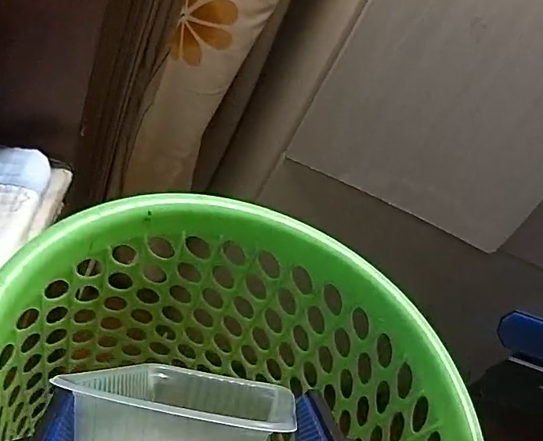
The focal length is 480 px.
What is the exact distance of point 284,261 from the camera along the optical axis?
0.297m

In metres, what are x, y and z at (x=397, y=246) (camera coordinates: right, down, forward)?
(0.186, 0.034, 0.693)

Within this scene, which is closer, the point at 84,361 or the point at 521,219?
the point at 84,361

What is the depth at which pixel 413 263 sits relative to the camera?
71.7 centimetres

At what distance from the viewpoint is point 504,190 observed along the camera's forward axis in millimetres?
613

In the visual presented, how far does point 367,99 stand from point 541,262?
0.437m

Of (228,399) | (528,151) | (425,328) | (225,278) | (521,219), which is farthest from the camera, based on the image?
(521,219)

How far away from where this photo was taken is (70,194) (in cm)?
33.7

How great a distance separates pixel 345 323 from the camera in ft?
0.993

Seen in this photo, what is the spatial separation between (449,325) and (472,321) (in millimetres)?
45

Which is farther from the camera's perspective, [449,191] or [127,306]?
[449,191]

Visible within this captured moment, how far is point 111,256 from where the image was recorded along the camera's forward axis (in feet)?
0.814

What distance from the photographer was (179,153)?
0.712m

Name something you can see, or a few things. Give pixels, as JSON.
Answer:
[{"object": "clear plastic tub", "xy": [180, 436]}]

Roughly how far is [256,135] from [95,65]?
1.503 feet

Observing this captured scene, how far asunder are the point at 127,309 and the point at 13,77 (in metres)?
0.170

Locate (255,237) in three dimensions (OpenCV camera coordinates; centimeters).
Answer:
(-0.9, 1.0, 28.8)

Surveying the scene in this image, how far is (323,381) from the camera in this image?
0.322m
